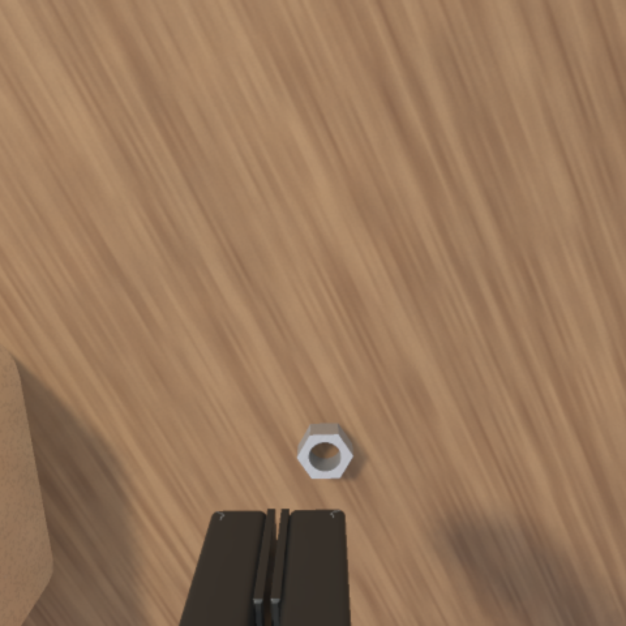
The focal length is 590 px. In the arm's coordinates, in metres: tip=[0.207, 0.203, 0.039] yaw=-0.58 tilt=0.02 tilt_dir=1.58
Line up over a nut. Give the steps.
Nut: pixel (325, 463)
Where the gripper would land: (300, 377)
Error right in the image: about 0.008 m
Error up in the image: about -0.030 m
Image right, in the arm's axes = (cos(yaw), sin(yaw)) = (cos(-0.58), sin(-0.58)) = (0.836, -0.548)
Image up, in the arm's axes = (-sin(yaw), cos(yaw)) = (0.548, 0.836)
Move = error right * image right + error up * image up = 0.008 * (0.836, -0.548) + (-0.030) * (0.548, 0.836) = (-0.010, -0.029) m
New position = tip + move = (0.207, 0.203) + (-0.010, -0.029) = (0.197, 0.174) m
Length of the move = sqrt((-0.010)^2 + (-0.029)^2) = 0.031 m
Lined up already (within 0.02 m)? 0.031 >= 0.02, so no
